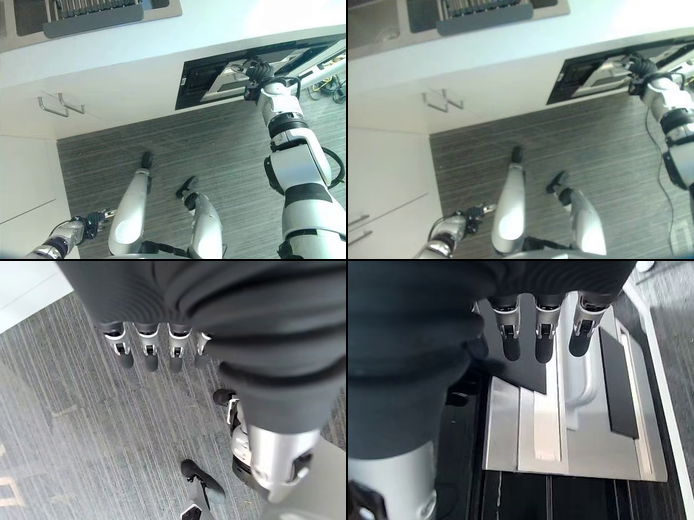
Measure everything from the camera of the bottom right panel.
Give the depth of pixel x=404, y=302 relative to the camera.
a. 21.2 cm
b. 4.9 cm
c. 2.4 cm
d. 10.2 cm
b
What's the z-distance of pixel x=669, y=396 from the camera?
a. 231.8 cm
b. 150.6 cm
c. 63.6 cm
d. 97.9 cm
c
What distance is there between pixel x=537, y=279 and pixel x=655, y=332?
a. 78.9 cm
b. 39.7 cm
a
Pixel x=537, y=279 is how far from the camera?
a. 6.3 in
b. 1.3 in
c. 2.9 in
c
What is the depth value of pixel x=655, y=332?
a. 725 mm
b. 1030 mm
a
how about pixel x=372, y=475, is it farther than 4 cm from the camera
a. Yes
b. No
a
